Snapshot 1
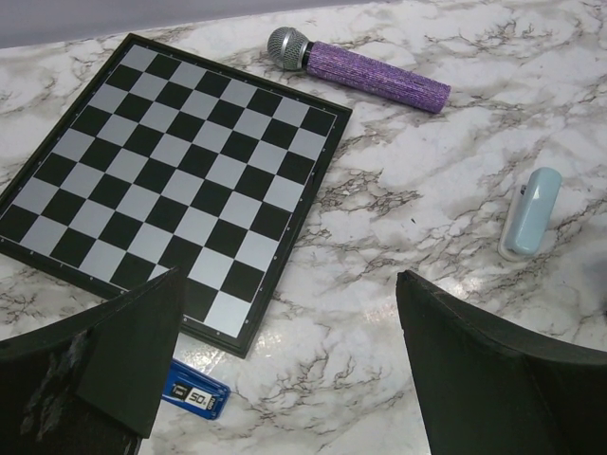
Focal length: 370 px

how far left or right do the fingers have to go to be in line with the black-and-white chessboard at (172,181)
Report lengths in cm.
Left 14.4 cm
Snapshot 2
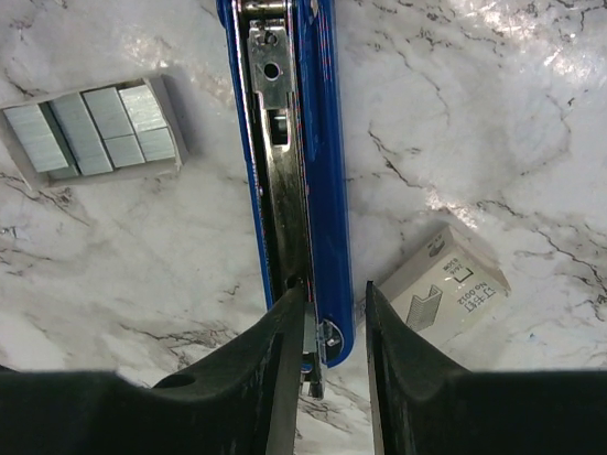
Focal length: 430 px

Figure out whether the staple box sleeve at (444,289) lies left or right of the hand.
Right
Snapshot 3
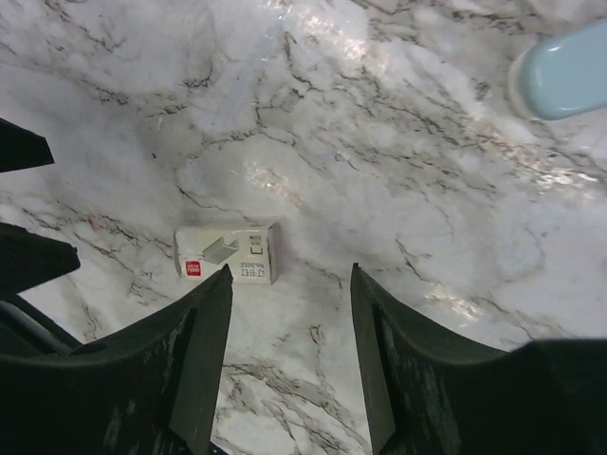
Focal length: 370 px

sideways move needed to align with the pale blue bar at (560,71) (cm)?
Right 9.2 cm
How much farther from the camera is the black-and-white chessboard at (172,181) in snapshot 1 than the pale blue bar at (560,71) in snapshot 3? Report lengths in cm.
29.3 cm
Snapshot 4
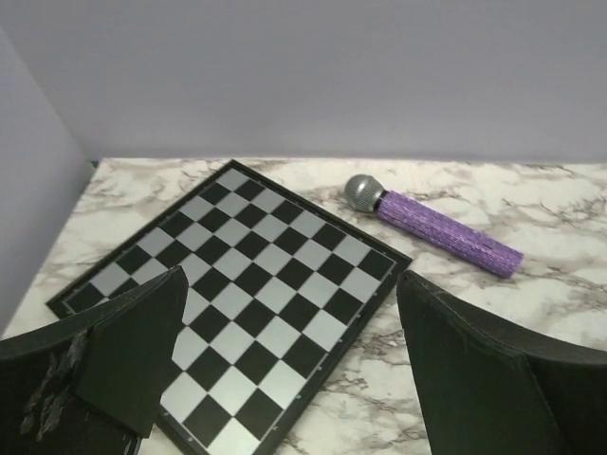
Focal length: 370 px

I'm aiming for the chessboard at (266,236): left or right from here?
Left
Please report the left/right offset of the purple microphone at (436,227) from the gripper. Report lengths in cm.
Right 17.2 cm
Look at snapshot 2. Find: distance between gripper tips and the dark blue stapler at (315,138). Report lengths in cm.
5.4 cm
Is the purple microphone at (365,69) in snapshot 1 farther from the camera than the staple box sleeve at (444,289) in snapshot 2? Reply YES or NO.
YES
